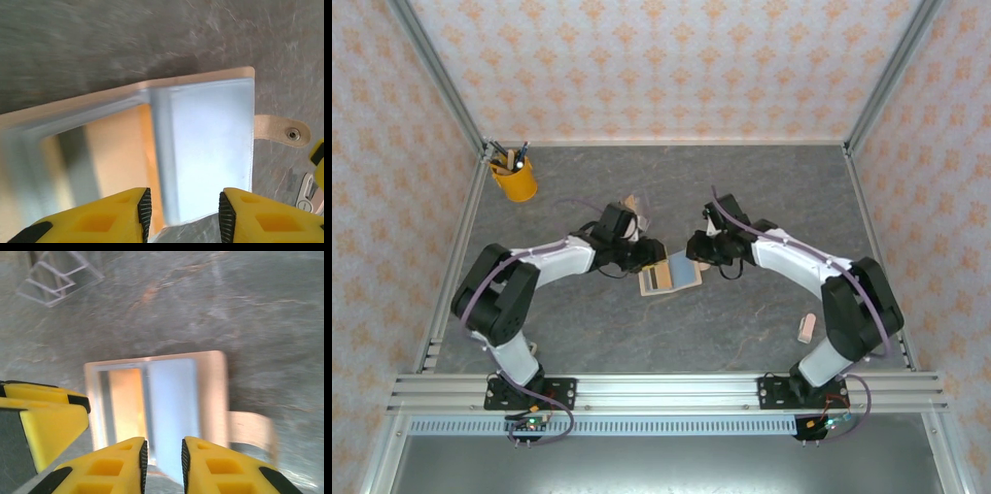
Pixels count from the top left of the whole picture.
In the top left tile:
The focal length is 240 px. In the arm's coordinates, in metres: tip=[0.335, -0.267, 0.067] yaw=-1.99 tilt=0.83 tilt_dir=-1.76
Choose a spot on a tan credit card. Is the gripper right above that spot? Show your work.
Tan credit card: pixel (116, 155)
Spot straight below the gripper: (125, 162)
Offset right in the image ≈ -0.005 m
Offset up in the image ≈ 0.006 m
Image right, in the arm's axes = (cos(yaw), sin(yaw)) = (cos(-1.99), sin(-1.99)) = (-0.407, -0.913)
Image up, in the arm's axes = (-sin(yaw), cos(yaw)) = (0.913, -0.407)
Move = offset right × image right + offset up × image up = -0.005 × (-0.407, -0.913) + 0.006 × (0.913, -0.407) = (0.008, 0.002) m
Target = tip + move = (0.335, -0.267) + (0.008, 0.002) = (0.343, -0.265) m
Length of the move = √(0.008² + 0.002²) = 0.008 m
Lined up (within 0.02 m)? 0.008 < 0.02, so yes
